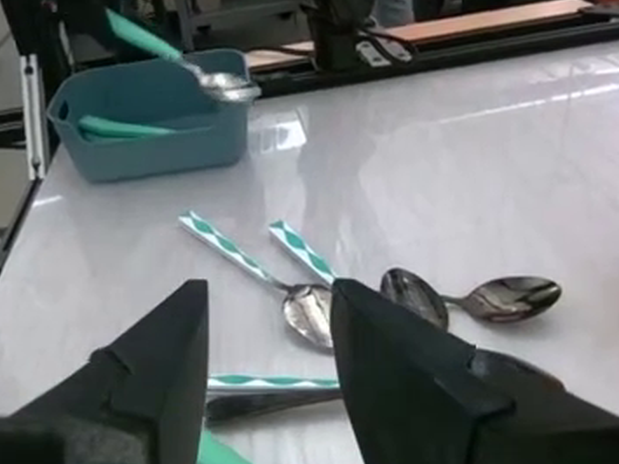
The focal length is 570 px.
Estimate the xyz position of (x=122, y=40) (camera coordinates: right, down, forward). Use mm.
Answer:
(-180, -185, 516)

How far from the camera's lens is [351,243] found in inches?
18.09

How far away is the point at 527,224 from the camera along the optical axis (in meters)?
0.465

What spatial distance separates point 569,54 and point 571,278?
15.62 inches

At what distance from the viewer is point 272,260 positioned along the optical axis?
0.447m

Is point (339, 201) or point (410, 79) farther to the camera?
point (410, 79)

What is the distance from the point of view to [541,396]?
0.068m

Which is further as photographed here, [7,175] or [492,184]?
[7,175]

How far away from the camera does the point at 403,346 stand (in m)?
0.079

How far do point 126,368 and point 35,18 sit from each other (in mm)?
645

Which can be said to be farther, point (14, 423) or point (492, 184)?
point (492, 184)

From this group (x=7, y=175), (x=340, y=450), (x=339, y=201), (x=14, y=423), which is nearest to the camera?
(x=14, y=423)

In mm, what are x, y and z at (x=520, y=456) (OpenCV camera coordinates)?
(19, 20, 56)

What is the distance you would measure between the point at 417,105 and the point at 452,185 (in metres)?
0.158

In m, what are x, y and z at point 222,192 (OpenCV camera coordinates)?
(-0.084, -0.037, 0.528)

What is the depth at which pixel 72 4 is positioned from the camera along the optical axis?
0.480 metres

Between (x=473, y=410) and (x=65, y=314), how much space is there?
399 mm

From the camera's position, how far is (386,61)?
27.59 inches

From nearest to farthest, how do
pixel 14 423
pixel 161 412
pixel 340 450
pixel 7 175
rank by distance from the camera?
pixel 14 423
pixel 161 412
pixel 340 450
pixel 7 175

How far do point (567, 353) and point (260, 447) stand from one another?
19.0 cm

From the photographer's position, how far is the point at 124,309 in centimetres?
40.9

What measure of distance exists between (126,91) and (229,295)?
314mm

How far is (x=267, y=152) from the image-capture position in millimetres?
583
